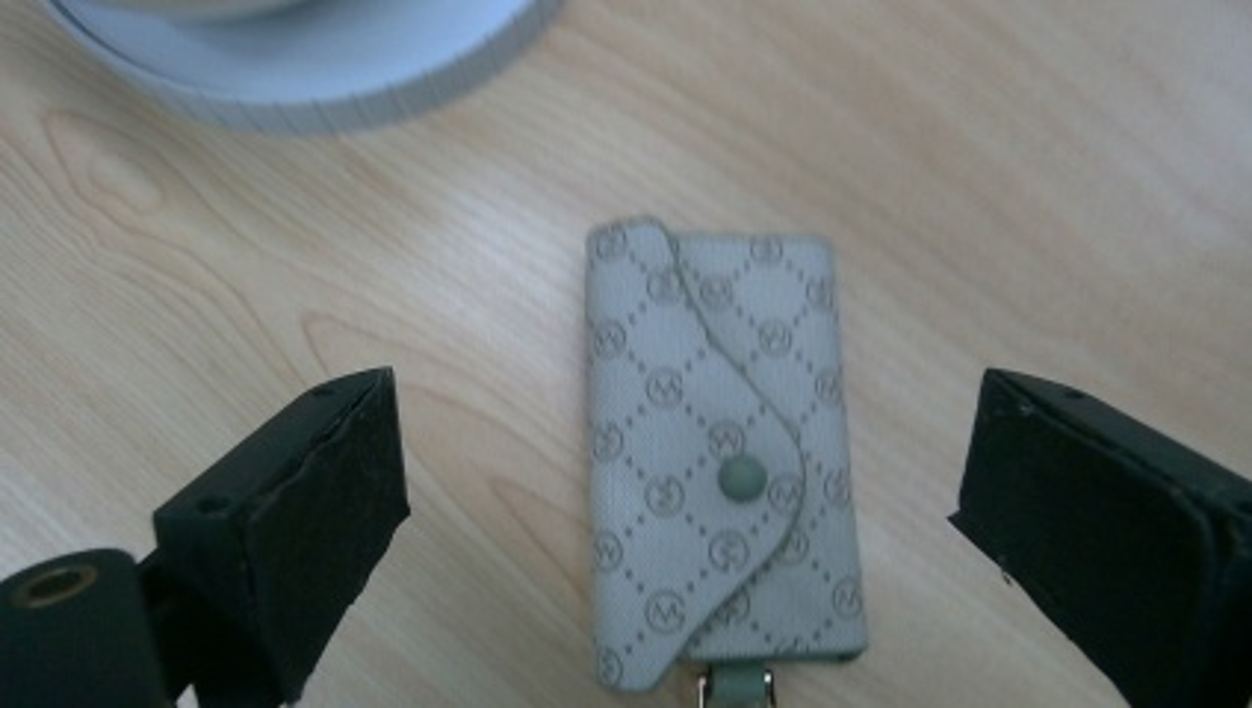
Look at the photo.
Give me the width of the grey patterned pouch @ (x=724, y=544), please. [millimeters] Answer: To fit around the grey patterned pouch @ (x=724, y=544), the fingers should spread 62 millimeters.
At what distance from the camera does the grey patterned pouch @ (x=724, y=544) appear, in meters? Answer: The z-distance from the camera to the grey patterned pouch @ (x=724, y=544) is 0.141 meters.
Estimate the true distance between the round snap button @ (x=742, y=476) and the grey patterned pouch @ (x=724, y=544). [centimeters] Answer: Going straight from the round snap button @ (x=742, y=476) to the grey patterned pouch @ (x=724, y=544) covers 1.5 centimeters.
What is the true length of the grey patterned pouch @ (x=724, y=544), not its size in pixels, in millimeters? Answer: Judging from the image, the grey patterned pouch @ (x=724, y=544) is about 102 millimeters long.
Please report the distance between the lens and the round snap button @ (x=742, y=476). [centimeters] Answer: The distance from the camera to the round snap button @ (x=742, y=476) is 14.4 centimeters.
